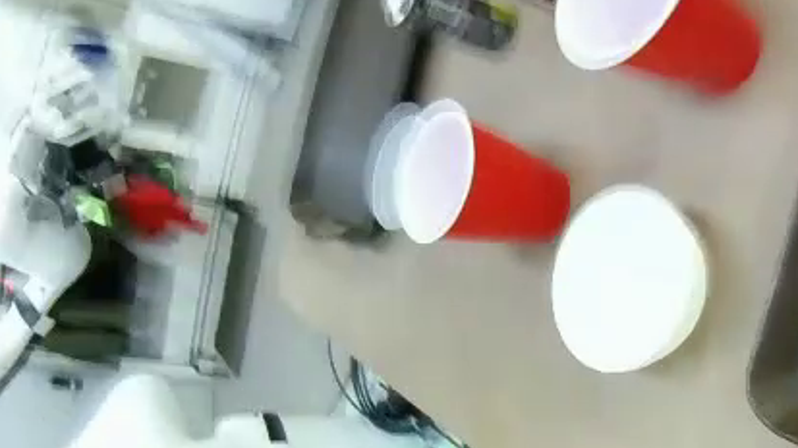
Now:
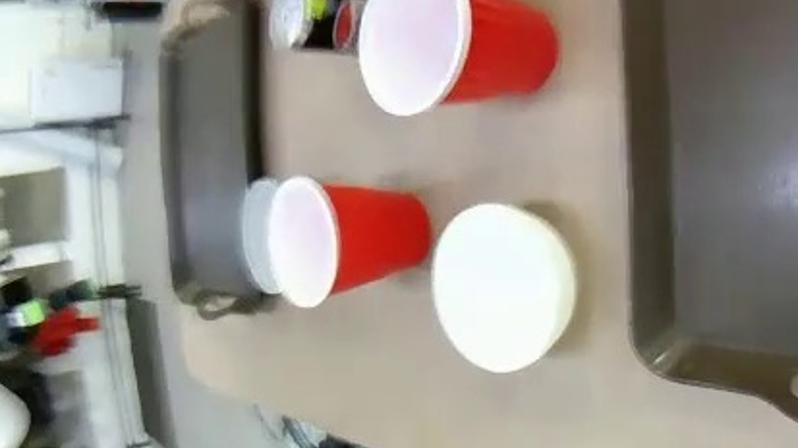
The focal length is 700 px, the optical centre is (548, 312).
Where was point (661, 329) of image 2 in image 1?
[782, 374]
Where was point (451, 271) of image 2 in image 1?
[576, 252]
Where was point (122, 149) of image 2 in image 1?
[281, 74]
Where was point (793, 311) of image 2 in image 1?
out of view
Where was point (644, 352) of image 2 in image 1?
[756, 391]
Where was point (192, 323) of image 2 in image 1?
[296, 241]
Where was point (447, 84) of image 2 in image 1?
[641, 40]
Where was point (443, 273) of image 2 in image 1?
[570, 250]
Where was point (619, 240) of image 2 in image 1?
[765, 271]
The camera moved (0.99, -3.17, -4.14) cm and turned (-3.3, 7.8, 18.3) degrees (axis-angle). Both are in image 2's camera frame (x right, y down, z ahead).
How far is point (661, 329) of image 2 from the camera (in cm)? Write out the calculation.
Same point in image 1: (782, 374)
Lens distortion: too large to triangulate
Estimated depth ~ 43.3 cm
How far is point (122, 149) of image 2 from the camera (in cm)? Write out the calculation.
Same point in image 1: (281, 74)
Lens distortion: too large to triangulate
Estimated depth ~ 364.2 cm
